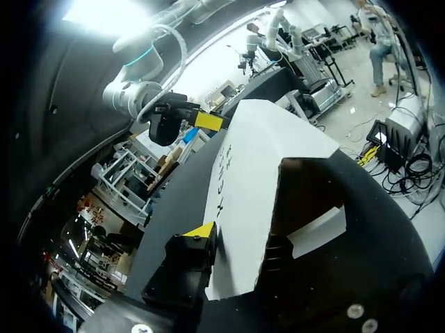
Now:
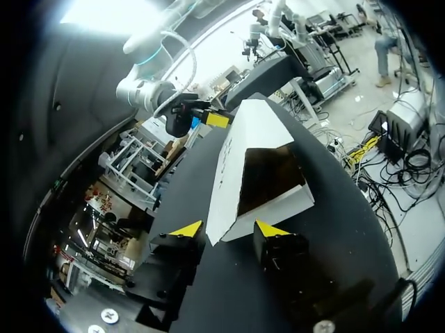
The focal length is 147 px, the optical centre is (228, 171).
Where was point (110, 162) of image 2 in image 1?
[102, 174]
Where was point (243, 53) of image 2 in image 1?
[238, 66]
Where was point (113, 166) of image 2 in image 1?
[106, 178]
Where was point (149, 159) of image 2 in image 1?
[143, 174]
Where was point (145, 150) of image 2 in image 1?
[138, 164]
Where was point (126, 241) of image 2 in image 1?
[118, 256]
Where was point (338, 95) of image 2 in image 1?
[334, 107]
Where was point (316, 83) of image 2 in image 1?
[312, 96]
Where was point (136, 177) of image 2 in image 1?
[128, 192]
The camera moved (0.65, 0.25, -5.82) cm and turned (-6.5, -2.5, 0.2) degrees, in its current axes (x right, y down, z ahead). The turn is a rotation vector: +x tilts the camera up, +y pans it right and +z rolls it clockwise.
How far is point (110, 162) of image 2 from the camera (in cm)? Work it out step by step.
In image 1: (102, 174)
Lens distortion: too large to triangulate
Estimated depth ≈ 225.4 cm
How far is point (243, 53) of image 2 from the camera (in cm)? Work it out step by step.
In image 1: (238, 66)
Lens distortion: too large to triangulate
Estimated depth ≈ 152.3 cm
